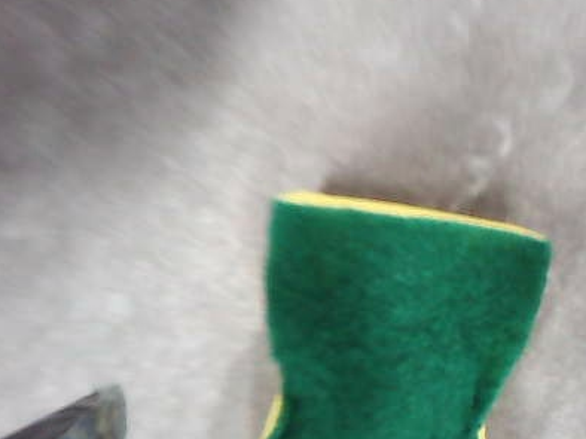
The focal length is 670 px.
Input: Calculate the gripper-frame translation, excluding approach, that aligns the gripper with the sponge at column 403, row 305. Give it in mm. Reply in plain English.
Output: 10 mm right and 9 mm up should do it.
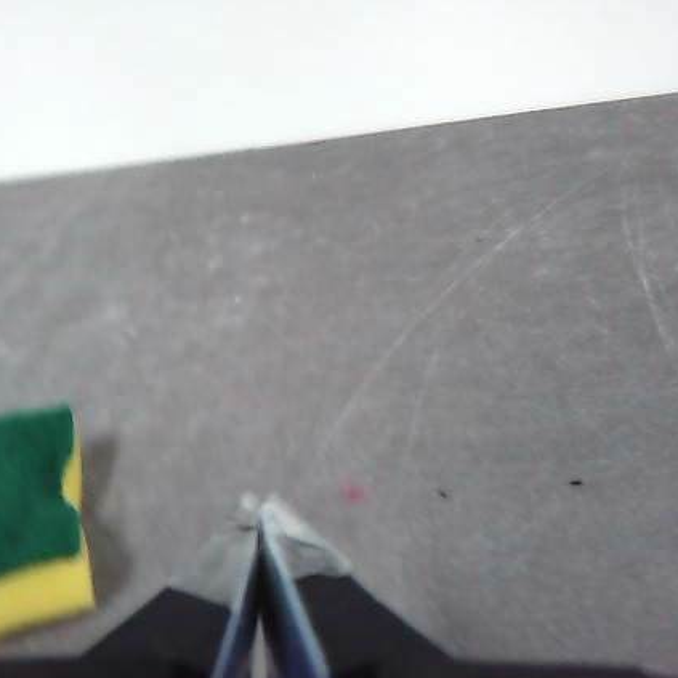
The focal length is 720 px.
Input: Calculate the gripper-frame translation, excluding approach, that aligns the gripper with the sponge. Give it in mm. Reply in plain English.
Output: 92 mm left and 84 mm down should do it.
